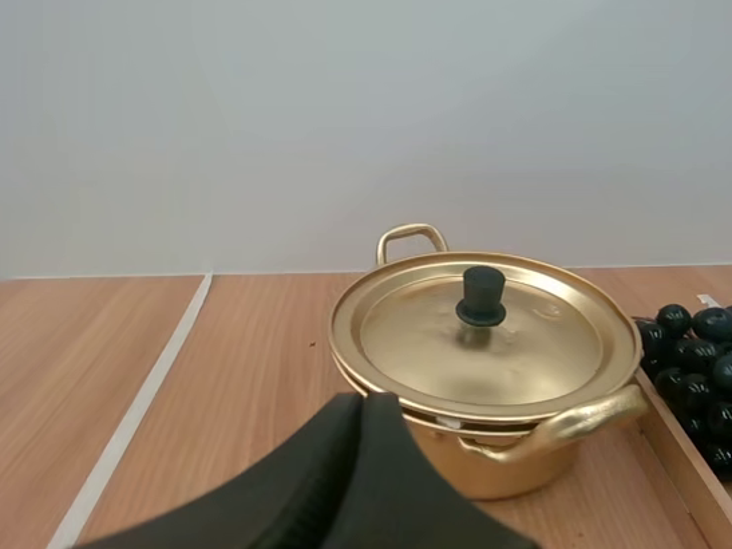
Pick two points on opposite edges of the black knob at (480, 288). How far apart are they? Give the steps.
Real size ≈ 3.4 cm
Edge pixels: (480, 265), (480, 327)
Size in pixels = 327 - 265 = 62 px
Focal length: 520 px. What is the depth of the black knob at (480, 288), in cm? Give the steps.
Distance = focal length · real size / size in pixels = 520 · 3.4 / 62 = 28.5 cm
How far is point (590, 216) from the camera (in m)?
0.488
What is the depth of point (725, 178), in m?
0.479
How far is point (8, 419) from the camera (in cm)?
32.1
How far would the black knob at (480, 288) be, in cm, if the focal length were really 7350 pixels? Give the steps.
Distance = focal length · real size / size in pixels = 7350 · 3.4 / 62 = 403.1 cm
